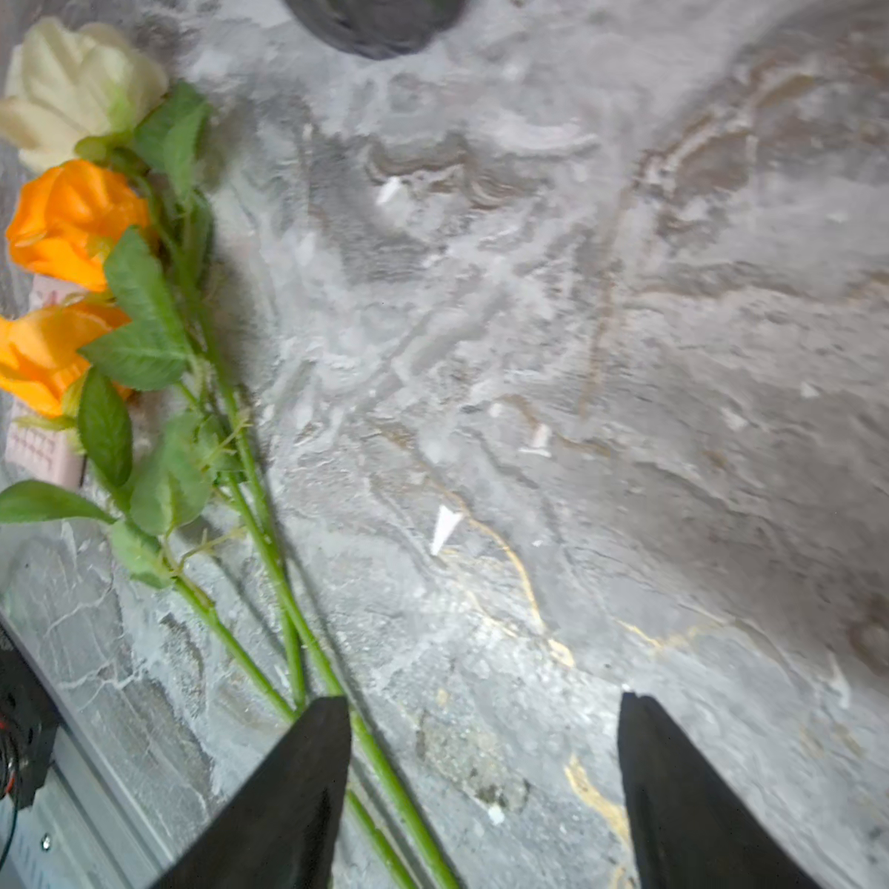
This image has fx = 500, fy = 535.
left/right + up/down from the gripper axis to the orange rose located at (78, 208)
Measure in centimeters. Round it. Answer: Left: 21 centimetres / up: 7 centimetres
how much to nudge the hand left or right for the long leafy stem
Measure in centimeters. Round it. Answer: Left: 14 centimetres
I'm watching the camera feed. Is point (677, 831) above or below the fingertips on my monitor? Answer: Below
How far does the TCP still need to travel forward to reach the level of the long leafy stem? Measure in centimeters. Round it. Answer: About 15 centimetres
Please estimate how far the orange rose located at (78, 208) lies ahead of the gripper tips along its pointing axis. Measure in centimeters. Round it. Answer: About 21 centimetres
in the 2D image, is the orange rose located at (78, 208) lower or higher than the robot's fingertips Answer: Higher
